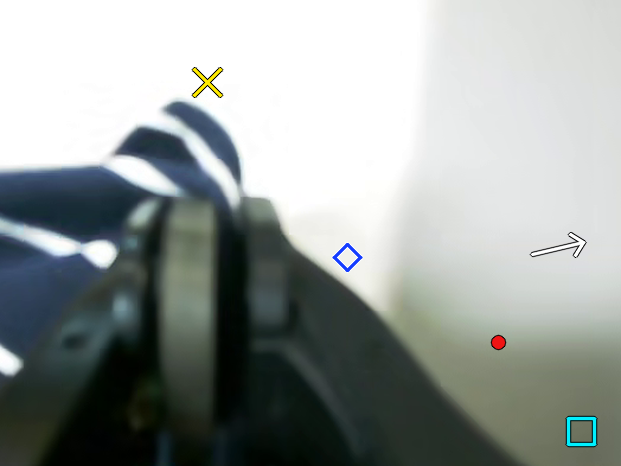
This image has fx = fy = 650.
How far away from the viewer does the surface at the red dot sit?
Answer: Around 25.5 cm.
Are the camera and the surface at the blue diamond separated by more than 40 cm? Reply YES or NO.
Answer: NO.
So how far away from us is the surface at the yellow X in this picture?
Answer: Around 26.3 cm.
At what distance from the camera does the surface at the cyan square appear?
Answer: Maybe 25.1 cm.
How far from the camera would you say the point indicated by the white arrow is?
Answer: About 26.7 cm.
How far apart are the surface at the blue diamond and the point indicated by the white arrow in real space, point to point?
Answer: Roughly 9.0 cm.
